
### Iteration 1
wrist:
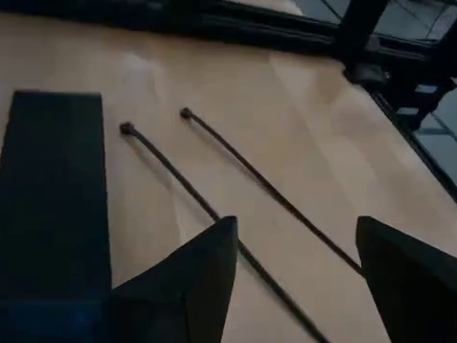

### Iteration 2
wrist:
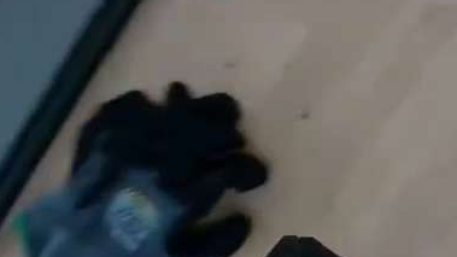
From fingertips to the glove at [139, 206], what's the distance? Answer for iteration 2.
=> I'd put it at 22.0 cm.
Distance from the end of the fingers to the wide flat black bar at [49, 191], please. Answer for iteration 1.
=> Around 14.3 cm to the wide flat black bar at [49, 191].
